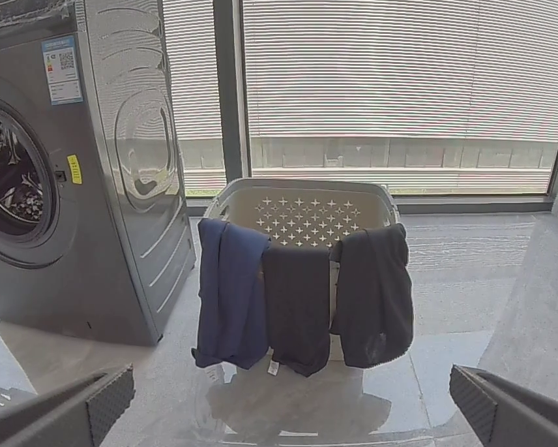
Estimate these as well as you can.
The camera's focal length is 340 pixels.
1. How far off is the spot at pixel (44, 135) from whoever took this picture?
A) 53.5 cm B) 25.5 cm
A
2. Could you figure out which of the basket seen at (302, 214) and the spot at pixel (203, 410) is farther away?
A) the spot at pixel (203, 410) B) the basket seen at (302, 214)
B
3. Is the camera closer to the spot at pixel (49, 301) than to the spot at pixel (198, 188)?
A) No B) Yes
B
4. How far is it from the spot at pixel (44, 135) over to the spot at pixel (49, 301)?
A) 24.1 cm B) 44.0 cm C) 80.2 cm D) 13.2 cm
B
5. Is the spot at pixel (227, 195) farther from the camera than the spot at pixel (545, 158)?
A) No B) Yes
A
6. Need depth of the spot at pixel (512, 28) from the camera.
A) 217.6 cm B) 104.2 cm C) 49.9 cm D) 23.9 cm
B
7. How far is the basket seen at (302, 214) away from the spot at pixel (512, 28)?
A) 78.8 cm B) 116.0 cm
B
